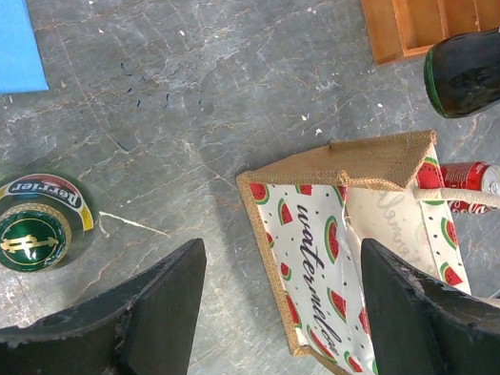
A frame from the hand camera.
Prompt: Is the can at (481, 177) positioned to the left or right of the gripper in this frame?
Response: Easy: right.

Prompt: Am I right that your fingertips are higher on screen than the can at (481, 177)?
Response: No.

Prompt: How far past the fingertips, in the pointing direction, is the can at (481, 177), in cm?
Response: Estimated 21.0 centimetres.

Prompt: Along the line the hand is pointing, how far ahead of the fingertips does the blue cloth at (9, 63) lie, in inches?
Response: Close to 7.1 inches.

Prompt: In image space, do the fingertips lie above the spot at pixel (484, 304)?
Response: Yes.

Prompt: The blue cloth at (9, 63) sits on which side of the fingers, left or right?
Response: Left!

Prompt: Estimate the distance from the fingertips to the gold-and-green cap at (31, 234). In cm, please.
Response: approx 9.8 centimetres

